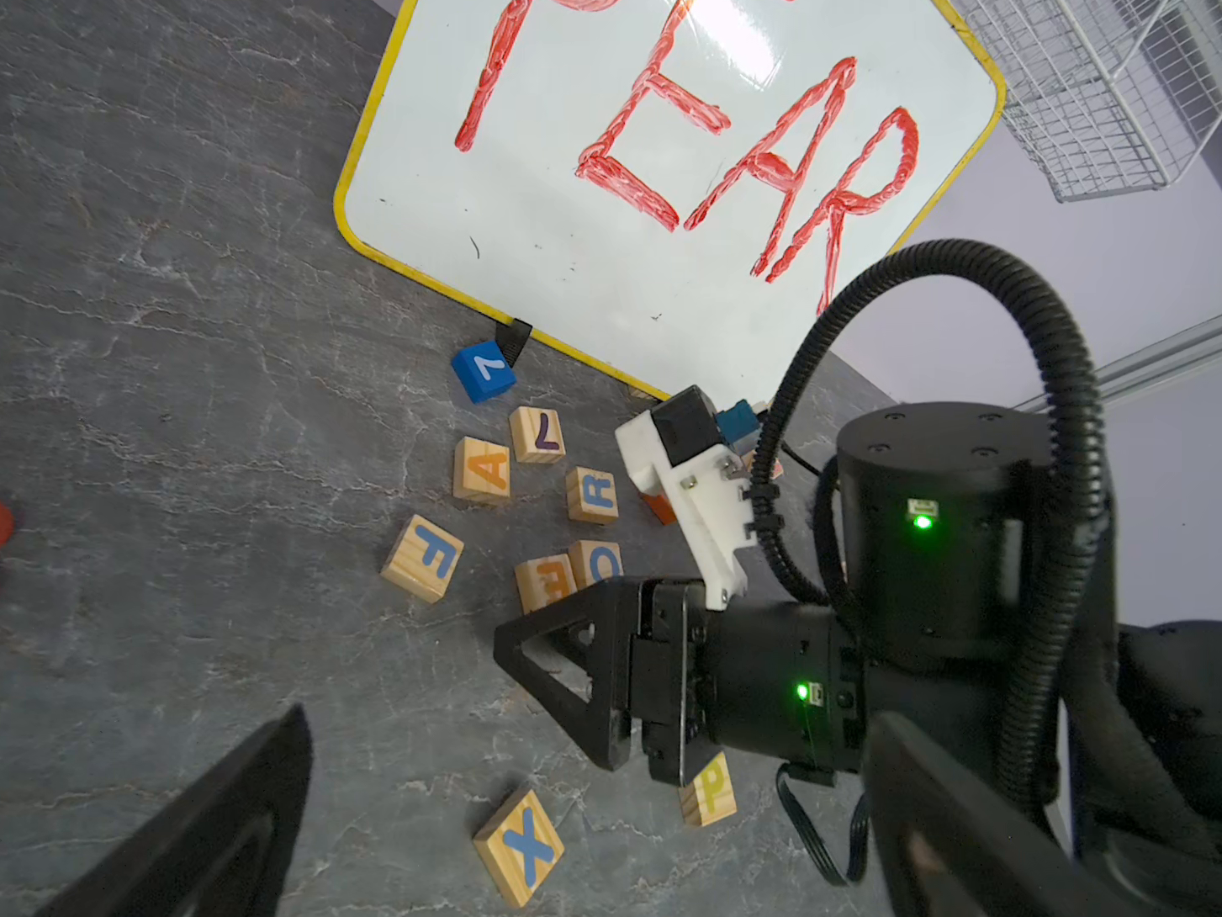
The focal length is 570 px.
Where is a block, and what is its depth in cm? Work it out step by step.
Position in the image: (481, 470)
Edges: (480, 501), (484, 441)
Size in the image = sqrt((484 - 480)**2 + (501 - 441)**2) = 60 px
Actual size ~ 3.3 cm
Distance from the camera = focal length * actual size / size in the image = 570 * 3.3 / 60 = 31.4 cm
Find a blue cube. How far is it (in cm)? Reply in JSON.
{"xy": [484, 372], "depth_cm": 35.5}
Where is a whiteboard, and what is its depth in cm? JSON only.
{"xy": [674, 194], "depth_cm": 36.0}
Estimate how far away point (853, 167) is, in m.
0.38
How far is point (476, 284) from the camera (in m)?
0.36
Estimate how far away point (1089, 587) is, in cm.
13.9
